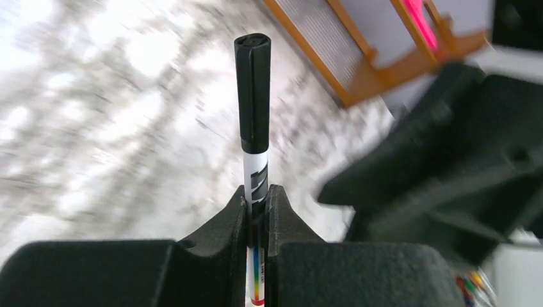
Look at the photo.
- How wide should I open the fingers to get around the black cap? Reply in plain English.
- Close to 0.4 in.
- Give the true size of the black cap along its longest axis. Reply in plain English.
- About 1.6 in, I think.
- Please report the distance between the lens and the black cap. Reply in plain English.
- Around 3.5 in.
